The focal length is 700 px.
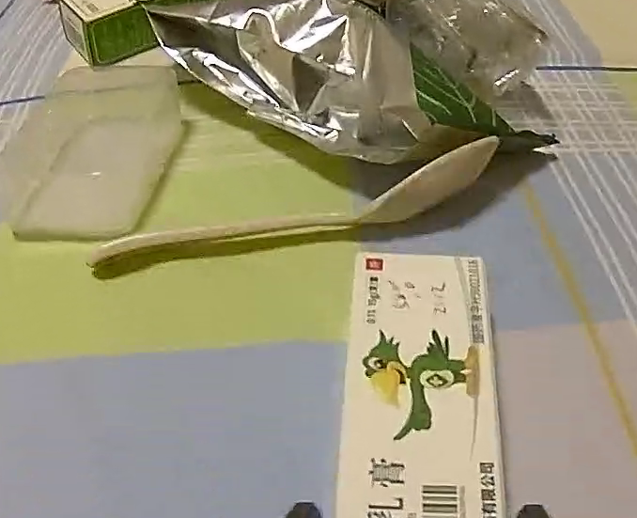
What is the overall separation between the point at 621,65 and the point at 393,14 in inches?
5.43

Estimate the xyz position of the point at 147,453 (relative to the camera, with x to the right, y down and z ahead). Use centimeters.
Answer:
(-5.0, 5.4, 18.8)

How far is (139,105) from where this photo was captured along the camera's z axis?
0.32m

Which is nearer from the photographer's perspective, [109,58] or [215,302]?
[215,302]

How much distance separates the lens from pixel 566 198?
0.849 ft

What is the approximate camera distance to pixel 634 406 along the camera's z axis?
191mm

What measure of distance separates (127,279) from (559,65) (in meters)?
0.24

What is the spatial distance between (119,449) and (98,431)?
0.033ft

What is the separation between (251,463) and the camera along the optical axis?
18.5 centimetres

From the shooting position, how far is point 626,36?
362mm

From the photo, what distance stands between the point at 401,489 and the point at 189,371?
0.08 meters

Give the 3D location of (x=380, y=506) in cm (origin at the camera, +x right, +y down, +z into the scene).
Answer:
(1.5, 6.0, 16.3)

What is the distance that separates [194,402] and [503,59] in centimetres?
18.1

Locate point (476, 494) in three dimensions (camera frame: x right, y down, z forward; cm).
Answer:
(3.9, 5.8, 16.3)

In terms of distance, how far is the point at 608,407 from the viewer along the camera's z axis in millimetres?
191

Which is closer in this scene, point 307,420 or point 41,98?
point 307,420

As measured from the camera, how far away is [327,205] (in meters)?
0.26

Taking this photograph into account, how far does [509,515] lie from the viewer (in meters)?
0.17

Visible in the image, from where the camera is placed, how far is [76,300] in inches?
9.09

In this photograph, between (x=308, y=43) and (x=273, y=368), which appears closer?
(x=273, y=368)

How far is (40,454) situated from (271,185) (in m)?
0.13
